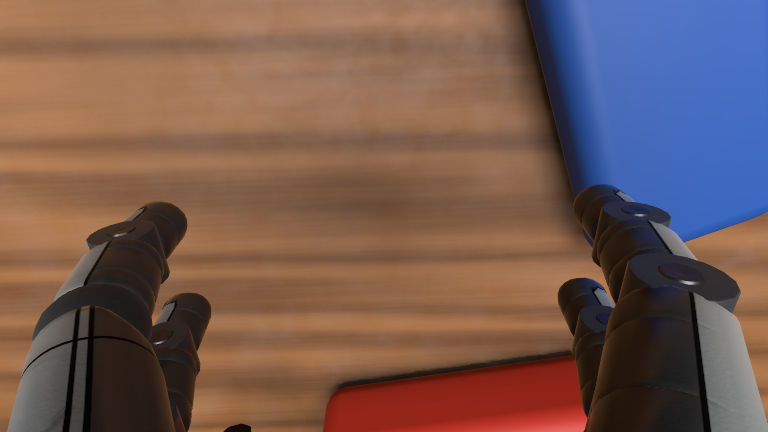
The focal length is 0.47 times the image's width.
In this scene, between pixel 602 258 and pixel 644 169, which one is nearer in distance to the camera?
pixel 602 258

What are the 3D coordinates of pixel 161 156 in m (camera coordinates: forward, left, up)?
(0.275, 0.164, 0.044)

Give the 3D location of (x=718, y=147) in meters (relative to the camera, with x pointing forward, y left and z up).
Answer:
(0.226, -0.203, 0.041)

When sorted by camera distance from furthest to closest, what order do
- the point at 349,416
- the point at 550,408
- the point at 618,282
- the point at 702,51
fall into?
the point at 349,416 → the point at 550,408 → the point at 702,51 → the point at 618,282

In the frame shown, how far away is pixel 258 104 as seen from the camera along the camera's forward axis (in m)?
0.261

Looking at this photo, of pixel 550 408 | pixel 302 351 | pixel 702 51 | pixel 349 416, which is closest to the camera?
pixel 702 51

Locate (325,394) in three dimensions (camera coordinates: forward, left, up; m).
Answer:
(0.372, 0.058, -0.178)

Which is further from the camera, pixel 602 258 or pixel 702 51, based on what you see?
pixel 702 51

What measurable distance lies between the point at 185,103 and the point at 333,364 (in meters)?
0.257

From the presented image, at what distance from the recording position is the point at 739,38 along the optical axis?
0.202 metres

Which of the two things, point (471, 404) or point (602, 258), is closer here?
point (602, 258)

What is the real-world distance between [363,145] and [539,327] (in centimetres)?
23.0

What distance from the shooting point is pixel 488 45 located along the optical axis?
248 mm

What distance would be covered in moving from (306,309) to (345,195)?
0.114 metres

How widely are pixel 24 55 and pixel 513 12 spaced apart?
0.323 m

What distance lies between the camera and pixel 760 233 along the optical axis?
1.002 feet

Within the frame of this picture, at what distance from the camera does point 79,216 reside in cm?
29.3

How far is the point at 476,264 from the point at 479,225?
36 mm

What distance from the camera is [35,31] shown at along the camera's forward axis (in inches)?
9.52

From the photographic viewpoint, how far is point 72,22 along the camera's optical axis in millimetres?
240

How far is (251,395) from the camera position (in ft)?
1.219

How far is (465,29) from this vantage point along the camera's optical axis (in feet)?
0.800

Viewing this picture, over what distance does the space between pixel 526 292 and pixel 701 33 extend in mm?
212
